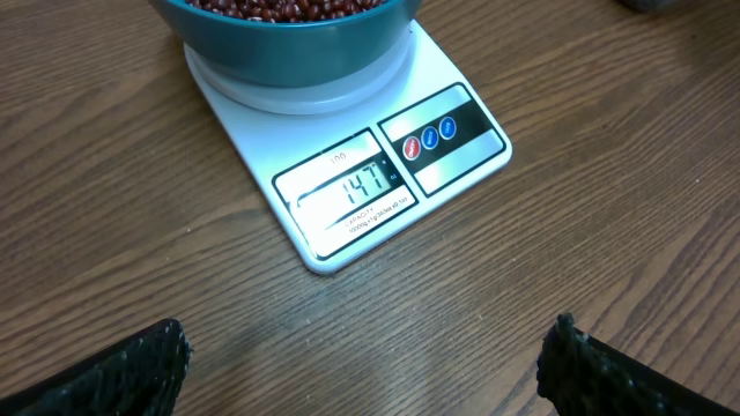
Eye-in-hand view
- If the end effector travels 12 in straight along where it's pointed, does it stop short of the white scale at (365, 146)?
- No
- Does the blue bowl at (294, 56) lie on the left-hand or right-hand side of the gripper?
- Left
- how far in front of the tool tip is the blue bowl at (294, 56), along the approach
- 0.110 m
